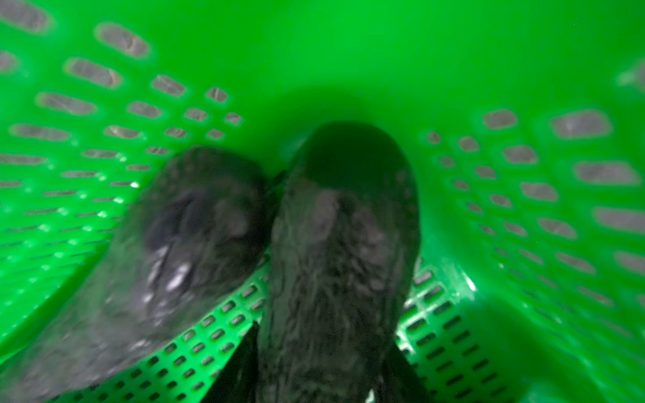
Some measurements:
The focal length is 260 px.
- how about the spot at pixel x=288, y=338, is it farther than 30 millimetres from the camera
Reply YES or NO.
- YES.
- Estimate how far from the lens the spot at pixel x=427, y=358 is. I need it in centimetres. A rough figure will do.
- Around 11 centimetres.
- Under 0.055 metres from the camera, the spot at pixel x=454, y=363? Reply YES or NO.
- NO.
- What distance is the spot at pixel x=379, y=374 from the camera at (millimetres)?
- Around 77 millimetres.
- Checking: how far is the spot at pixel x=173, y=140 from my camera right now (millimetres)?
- Around 71 millimetres.
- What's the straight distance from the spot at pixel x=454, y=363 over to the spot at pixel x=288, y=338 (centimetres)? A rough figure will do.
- Around 8 centimetres.
